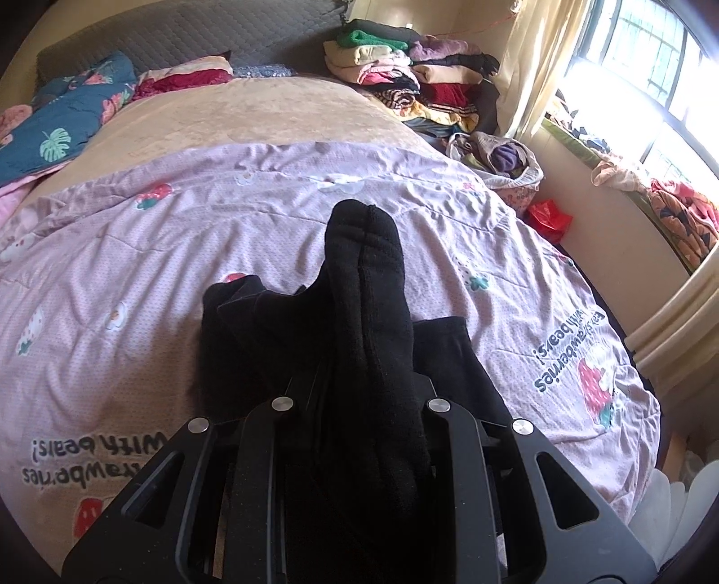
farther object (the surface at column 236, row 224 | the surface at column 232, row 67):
The surface at column 232, row 67.
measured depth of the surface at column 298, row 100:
80.3 cm.
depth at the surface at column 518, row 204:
122.9 cm.
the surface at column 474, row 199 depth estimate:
50.2 cm.
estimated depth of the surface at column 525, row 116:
120.0 cm.
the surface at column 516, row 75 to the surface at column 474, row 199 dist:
140.4 cm.
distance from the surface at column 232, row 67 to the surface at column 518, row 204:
176.5 cm.
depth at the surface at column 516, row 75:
107.6 cm.
